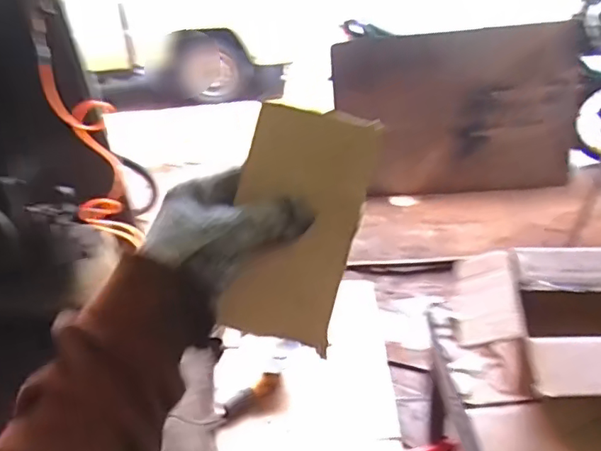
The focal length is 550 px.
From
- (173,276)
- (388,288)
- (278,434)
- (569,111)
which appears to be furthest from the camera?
(569,111)

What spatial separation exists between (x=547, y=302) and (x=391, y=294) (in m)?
0.73

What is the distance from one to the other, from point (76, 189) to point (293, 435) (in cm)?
96.0

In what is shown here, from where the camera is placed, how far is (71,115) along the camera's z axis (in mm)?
1536

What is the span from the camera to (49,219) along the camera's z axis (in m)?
1.61

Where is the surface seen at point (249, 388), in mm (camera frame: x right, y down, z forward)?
(-146, 472, 1581)

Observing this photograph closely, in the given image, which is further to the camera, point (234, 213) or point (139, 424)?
point (234, 213)

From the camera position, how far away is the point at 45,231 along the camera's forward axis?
5.268 ft

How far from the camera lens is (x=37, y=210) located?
5.217 ft

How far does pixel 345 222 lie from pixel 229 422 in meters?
1.32

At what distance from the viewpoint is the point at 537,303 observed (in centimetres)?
121.1

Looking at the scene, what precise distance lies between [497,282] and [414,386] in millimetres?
906

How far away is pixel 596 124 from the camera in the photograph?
227.5 centimetres

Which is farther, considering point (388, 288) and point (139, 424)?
point (388, 288)

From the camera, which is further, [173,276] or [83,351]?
[173,276]

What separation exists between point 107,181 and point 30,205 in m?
0.23

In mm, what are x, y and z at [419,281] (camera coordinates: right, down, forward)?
(400, 186, 1834)

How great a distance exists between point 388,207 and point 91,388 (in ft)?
7.53

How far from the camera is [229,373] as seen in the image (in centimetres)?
165.2

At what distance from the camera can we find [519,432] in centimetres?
76.0

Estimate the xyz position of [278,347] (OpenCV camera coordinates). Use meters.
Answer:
(-0.068, 0.371, 1.671)

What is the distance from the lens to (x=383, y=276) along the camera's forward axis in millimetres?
1975

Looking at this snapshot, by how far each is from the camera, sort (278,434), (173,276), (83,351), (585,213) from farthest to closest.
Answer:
(585,213) > (278,434) > (173,276) > (83,351)
